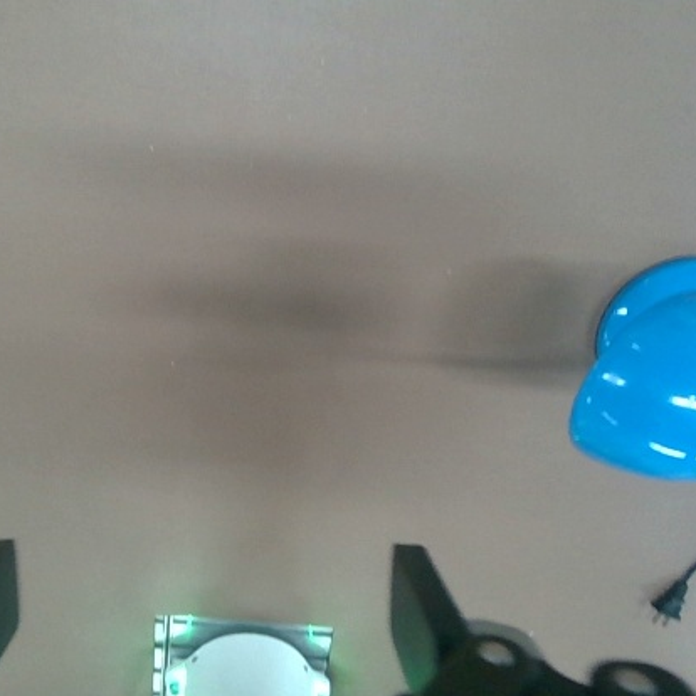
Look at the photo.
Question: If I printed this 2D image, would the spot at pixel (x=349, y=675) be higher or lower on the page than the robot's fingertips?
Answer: lower

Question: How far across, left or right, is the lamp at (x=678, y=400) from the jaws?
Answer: right 23.2 cm

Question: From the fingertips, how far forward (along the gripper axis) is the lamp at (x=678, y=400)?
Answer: 17.0 cm

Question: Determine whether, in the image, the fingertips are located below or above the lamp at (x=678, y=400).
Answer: below

